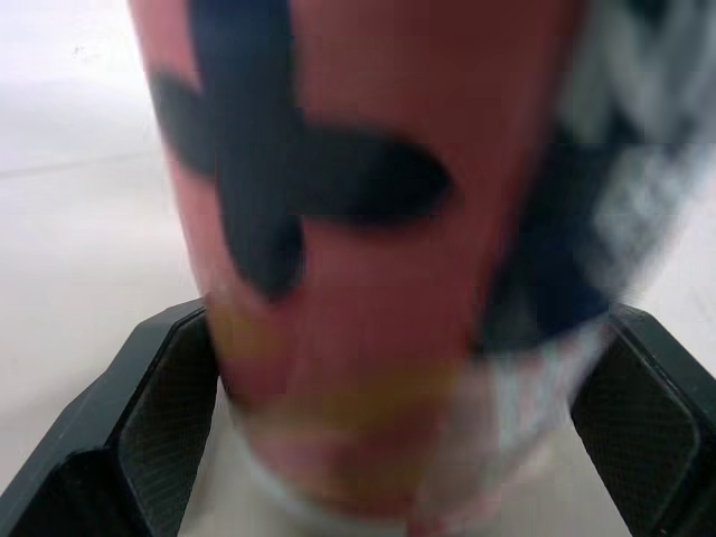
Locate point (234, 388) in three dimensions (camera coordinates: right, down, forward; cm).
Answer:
(-2.2, 2.1, 7.7)

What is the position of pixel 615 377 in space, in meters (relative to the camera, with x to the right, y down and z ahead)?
(0.042, 0.018, 0.072)

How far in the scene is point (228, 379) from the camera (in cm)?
7.8

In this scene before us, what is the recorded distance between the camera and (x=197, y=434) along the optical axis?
0.076 metres

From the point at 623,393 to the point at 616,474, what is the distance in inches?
0.53

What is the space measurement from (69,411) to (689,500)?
0.085 meters

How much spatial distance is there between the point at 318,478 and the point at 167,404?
2.7 centimetres

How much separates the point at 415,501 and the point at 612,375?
0.127 ft

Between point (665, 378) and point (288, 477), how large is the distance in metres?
0.062

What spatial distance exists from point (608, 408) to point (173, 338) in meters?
0.072

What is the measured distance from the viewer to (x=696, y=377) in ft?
0.203

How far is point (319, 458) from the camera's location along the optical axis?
0.070 m

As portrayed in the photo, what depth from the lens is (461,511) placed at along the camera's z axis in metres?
0.072

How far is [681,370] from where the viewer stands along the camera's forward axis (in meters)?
0.063

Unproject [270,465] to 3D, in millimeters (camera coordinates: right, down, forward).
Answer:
(-16, 36, 79)

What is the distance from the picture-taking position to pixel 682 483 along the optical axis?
0.059 meters

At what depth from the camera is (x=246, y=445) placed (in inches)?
3.31

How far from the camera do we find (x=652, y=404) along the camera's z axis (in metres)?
0.064
